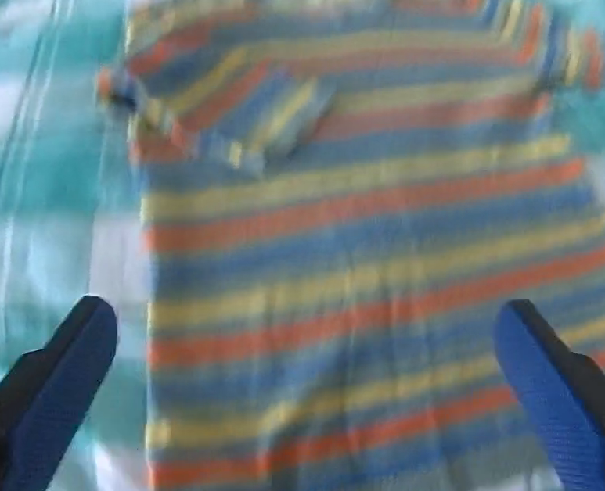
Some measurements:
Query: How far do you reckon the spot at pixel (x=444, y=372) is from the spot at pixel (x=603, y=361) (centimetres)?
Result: 11.9 cm
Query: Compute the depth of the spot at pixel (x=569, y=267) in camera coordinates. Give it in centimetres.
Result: 31.2 cm
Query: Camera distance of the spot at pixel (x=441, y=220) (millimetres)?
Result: 327 mm
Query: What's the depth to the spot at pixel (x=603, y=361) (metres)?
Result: 0.278 m
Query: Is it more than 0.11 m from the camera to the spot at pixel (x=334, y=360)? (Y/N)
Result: Y
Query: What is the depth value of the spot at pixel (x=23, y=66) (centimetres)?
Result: 39.0 cm
